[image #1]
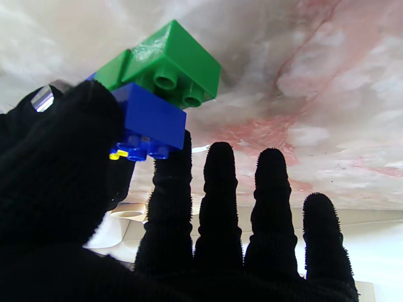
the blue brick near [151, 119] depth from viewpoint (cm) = 10
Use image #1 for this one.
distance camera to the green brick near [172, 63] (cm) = 9
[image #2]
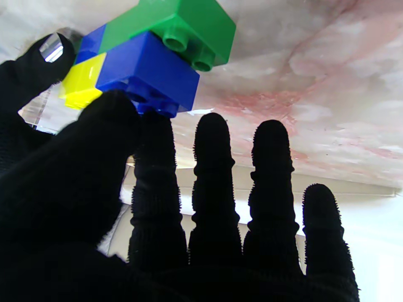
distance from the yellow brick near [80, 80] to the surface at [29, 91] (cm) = 4
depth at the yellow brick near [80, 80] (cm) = 13
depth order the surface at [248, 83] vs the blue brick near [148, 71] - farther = surface at [248, 83]
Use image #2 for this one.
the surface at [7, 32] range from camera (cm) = 16
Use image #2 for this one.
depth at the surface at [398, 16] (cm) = 8
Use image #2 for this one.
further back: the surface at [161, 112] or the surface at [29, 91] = surface at [29, 91]
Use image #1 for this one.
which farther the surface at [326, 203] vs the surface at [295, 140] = surface at [295, 140]
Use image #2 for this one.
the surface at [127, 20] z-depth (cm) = 11
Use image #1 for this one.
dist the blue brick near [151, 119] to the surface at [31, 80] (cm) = 11
